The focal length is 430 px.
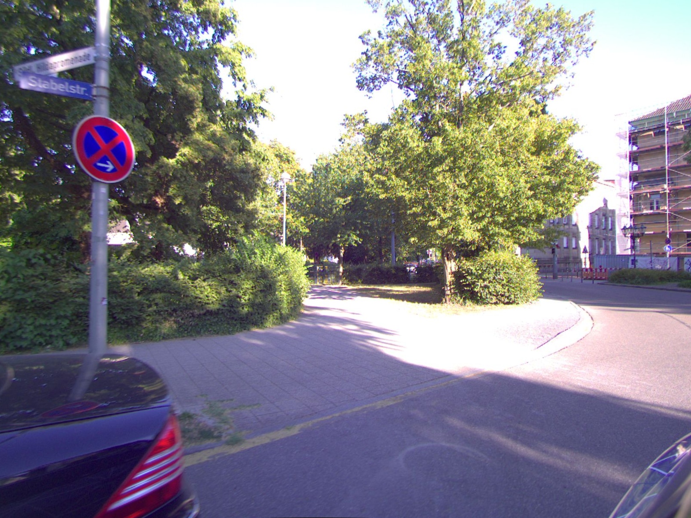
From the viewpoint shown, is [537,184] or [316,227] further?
[316,227]

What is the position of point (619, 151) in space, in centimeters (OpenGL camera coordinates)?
(2789, 1056, -4568)

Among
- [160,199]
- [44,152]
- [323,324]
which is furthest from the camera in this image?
[44,152]

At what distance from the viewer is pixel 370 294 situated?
61.6ft

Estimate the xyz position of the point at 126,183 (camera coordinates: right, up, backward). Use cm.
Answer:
(-497, 164, -942)

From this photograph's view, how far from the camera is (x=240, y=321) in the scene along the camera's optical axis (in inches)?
371

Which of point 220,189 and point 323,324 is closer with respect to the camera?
point 323,324

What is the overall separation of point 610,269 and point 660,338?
34982 millimetres

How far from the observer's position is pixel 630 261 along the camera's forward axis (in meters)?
38.7

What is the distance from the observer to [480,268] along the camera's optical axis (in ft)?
45.5

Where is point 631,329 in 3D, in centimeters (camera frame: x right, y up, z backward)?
(639, -151, -1006)

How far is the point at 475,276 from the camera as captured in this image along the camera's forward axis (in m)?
13.8

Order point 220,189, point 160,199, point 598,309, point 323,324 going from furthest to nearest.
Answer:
1. point 598,309
2. point 220,189
3. point 160,199
4. point 323,324

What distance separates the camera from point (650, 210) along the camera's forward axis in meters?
44.2

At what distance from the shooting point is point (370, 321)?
10.8 m

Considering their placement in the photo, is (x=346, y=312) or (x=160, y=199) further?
(x=346, y=312)

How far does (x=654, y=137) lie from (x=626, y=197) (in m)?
6.24

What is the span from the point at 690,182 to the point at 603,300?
3352 cm

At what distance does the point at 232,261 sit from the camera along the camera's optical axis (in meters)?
10.2

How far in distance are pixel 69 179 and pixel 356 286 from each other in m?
16.6

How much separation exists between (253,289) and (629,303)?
13.9 meters

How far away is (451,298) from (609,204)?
81.0m

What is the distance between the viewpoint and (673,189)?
43.4m
